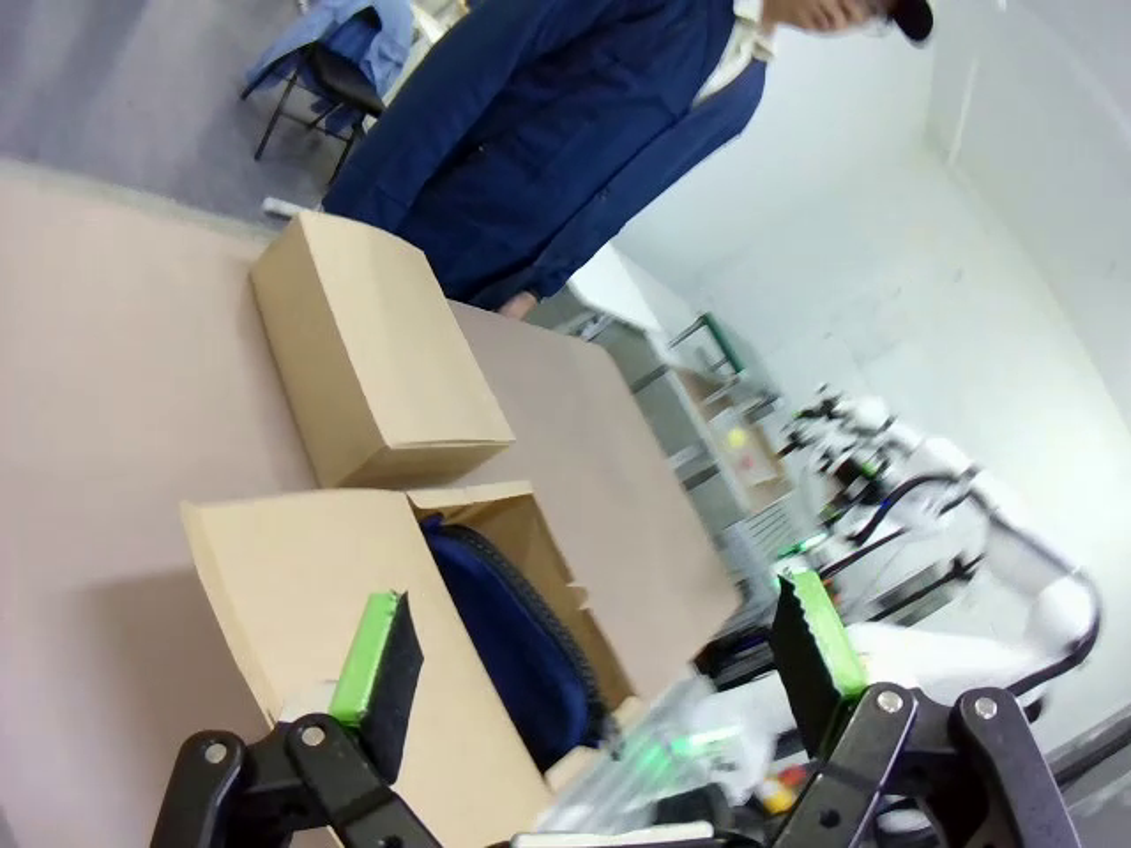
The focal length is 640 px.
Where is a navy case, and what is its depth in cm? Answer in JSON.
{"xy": [515, 638], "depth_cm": 46.1}
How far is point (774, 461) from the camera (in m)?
2.277
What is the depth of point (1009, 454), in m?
2.804
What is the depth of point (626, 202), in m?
0.912
